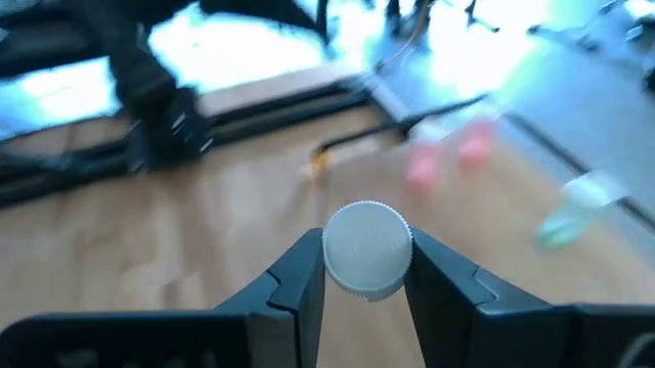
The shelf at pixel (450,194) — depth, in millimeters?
309 mm.
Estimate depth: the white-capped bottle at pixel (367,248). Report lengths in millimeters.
94 mm.
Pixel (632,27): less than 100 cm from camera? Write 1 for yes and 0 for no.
0
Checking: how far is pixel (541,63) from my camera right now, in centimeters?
239.3 cm.
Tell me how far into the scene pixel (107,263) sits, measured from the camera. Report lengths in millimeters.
425 mm.
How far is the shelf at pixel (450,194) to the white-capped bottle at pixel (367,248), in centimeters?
23.7 cm.
